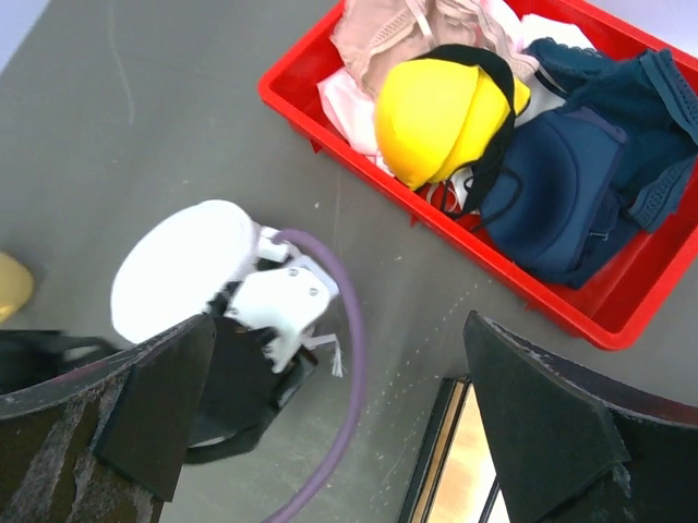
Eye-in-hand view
Q: Which is the more faraway one, the spot at [362, 278] or the navy cloth at pixel [567, 185]?
A: the spot at [362, 278]
Q: Between the beige-pink cloth at pixel [382, 38] and the red bin at pixel [546, 300], which is nearer the lens?
A: the red bin
Q: please estimate depth for the spot at [462, 413]
In metres, please. No need to be exact.
A: 0.26 meters
Q: Which sits closer to the camera, the yellow cup at pixel [432, 120] or the spot at [332, 41], in this frame?
A: the yellow cup at pixel [432, 120]
Q: Is the spot at [149, 216] further away from the camera than the spot at [421, 135]?
A: yes
